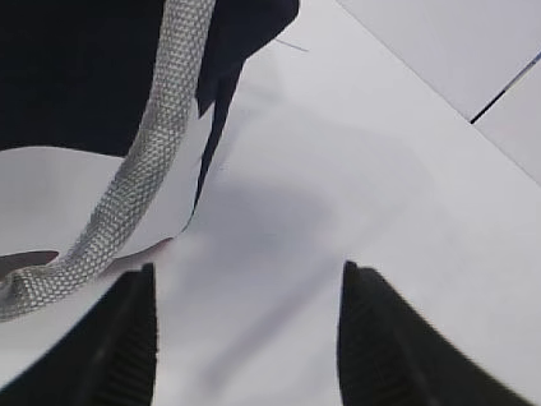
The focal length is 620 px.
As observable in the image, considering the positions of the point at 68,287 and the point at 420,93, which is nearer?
the point at 68,287

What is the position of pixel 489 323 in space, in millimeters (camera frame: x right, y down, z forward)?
(151, 83, 445)

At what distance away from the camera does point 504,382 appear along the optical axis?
0.421 m

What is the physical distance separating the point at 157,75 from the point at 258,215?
223 millimetres

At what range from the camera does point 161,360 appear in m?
0.340

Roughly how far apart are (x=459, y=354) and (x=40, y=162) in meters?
0.191

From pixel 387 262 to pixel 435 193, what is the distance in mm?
90

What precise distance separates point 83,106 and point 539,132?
1.375 ft

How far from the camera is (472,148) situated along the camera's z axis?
546 millimetres

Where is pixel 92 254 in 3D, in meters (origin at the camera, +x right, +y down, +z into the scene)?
(-0.060, 0.017, 0.211)

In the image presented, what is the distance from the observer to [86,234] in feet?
0.702

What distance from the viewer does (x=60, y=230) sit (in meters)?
0.270

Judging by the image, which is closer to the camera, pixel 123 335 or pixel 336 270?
pixel 123 335

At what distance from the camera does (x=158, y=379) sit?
0.334 m

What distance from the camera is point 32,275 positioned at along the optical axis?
21.0cm

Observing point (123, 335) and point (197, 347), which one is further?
point (197, 347)

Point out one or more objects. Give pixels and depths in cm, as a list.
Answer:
- lunch bag [7, 23]: 18.7 cm

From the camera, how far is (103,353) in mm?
87
